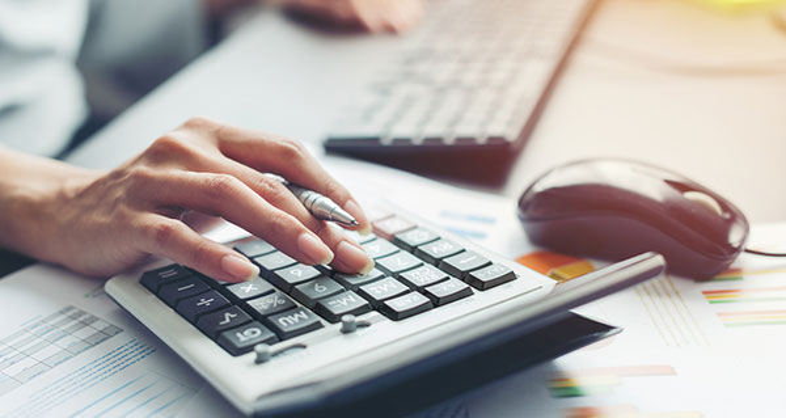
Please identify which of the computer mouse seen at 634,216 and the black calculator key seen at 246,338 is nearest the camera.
the black calculator key
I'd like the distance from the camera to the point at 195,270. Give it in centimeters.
Close to 41.8 cm.
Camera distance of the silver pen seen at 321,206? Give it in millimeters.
Around 435 mm.
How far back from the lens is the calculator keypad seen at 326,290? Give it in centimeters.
The camera is 40.2 cm from the calculator keypad seen at 326,290.
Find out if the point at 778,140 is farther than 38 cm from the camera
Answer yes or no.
Yes.
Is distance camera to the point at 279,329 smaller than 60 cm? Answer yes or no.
Yes.
